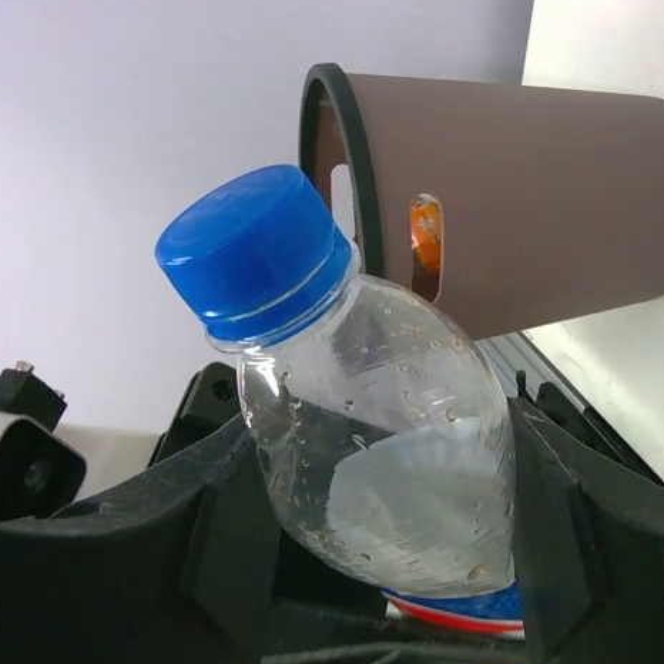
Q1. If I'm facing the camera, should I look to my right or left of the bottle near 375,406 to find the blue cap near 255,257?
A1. right

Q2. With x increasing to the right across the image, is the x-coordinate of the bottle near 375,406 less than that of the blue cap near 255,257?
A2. no

